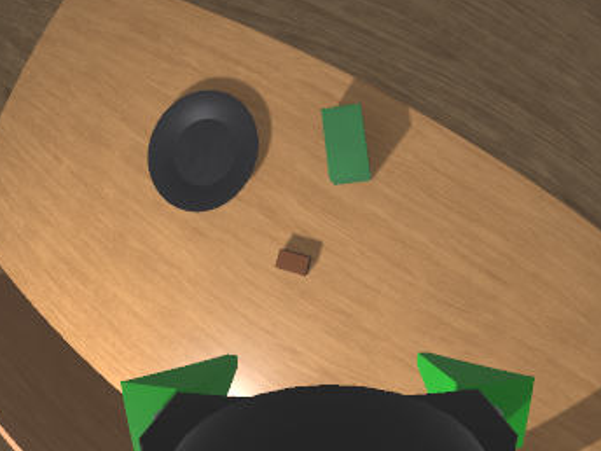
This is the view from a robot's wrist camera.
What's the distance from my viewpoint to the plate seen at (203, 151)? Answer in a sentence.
Seen from the camera, the plate seen at (203, 151) lies at a depth of 51.6 cm.
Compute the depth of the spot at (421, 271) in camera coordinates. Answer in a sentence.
The distance from the camera to the spot at (421, 271) is 46.1 cm.
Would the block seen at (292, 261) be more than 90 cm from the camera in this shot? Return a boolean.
false
